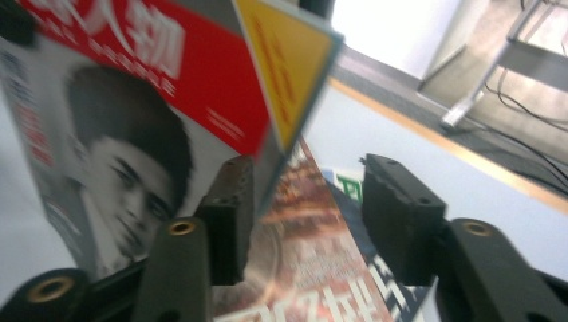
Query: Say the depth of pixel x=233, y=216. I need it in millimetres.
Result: Around 71 millimetres.
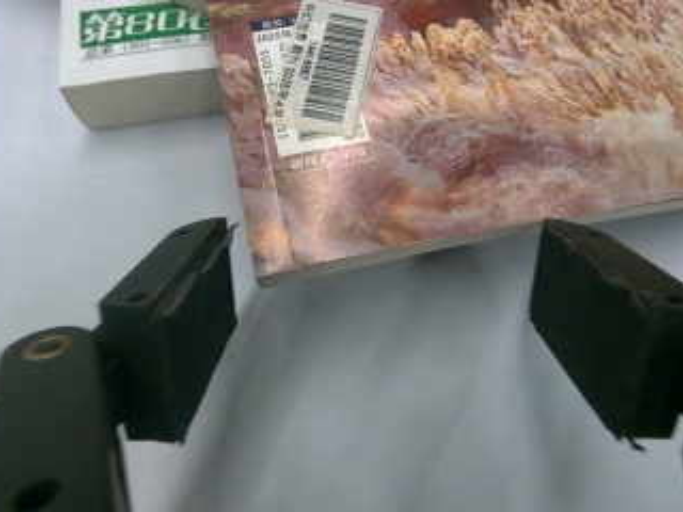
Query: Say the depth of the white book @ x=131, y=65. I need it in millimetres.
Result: Around 124 millimetres.
